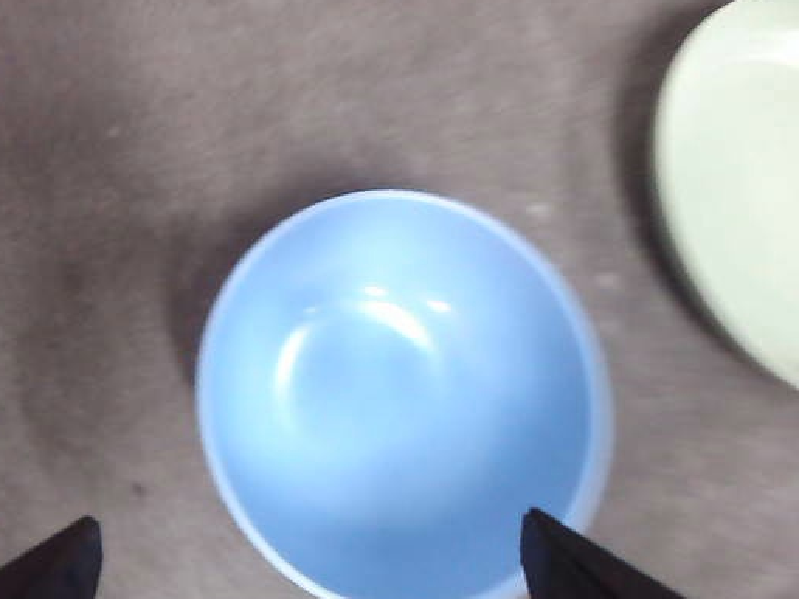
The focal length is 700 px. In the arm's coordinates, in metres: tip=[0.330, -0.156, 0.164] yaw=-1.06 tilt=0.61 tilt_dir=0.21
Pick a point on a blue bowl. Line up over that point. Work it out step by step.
Blue bowl: pixel (404, 385)
Where the gripper would land: (259, 528)
Gap right in the image ≈ 0.060 m
Gap up in the image ≈ 0.052 m
Image right, in the arm's axes = (cos(yaw), sin(yaw)) = (cos(-1.06), sin(-1.06)) = (0.489, -0.872)
Image up, in the arm's axes = (-sin(yaw), cos(yaw)) = (0.872, 0.489)
Move = gap right × image right + gap up × image up = 0.060 × (0.489, -0.872) + 0.052 × (0.872, 0.489) = (0.075, -0.027) m
Target = tip + move = (0.330, -0.156) + (0.075, -0.027) = (0.405, -0.183) m
Length of the move = √(0.075² + (-0.027)²) = 0.080 m
Lined up already (within 0.02 m)? 0.080 ≥ 0.02, so no
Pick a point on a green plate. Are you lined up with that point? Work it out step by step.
Green plate: pixel (728, 106)
Where the gripper would land: (259, 528)
Gap right in the image ≈ 0.227 m
Gap up in the image ≈ 0.193 m
Image right, in the arm's axes = (cos(yaw), sin(yaw)) = (cos(-1.06), sin(-1.06)) = (0.489, -0.872)
Image up, in the arm's axes = (-sin(yaw), cos(yaw)) = (0.872, 0.489)
Move = gap right × image right + gap up × image up = 0.227 × (0.489, -0.872) + 0.193 × (0.872, 0.489) = (0.279, -0.104) m
Target = tip + move = (0.330, -0.156) + (0.279, -0.104) = (0.609, -0.260) m
Length of the move = √(0.279² + (-0.104)²) = 0.298 m
Lined up (within 0.02 m)? 0.298 ≥ 0.02, so no
